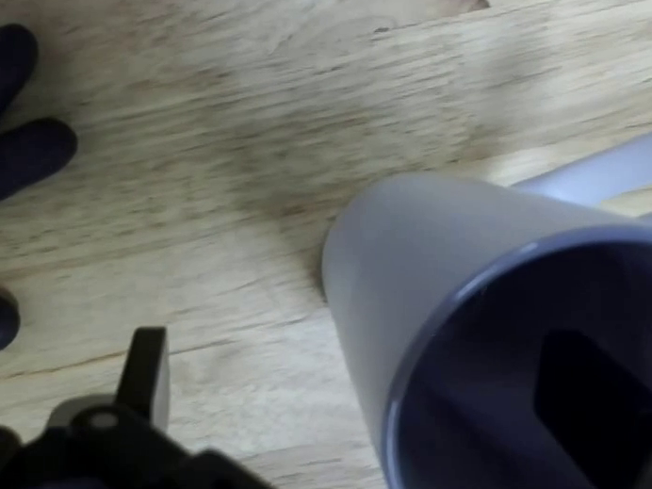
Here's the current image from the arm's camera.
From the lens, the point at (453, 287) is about 141 mm away.
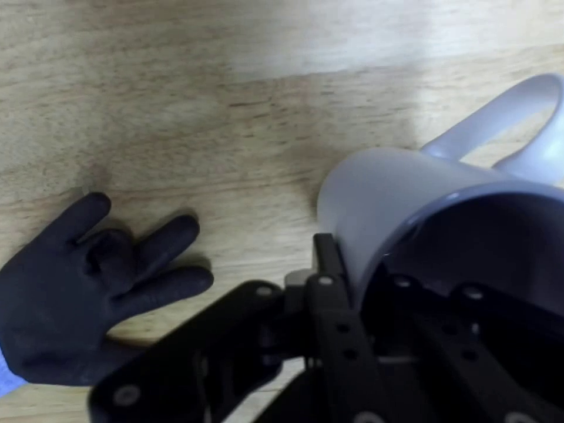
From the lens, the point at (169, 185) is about 267 mm away.
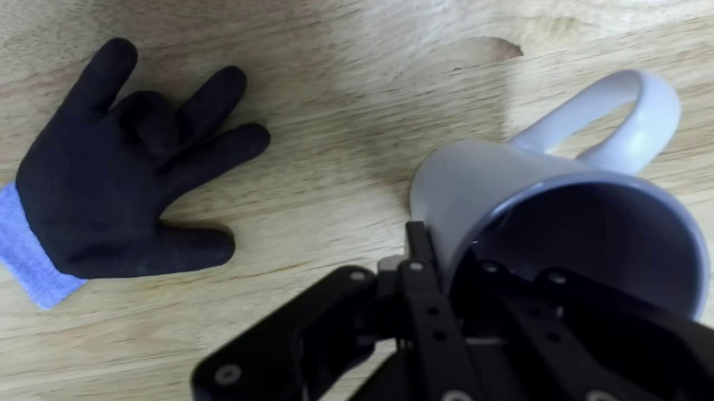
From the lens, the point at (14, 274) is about 249 mm away.
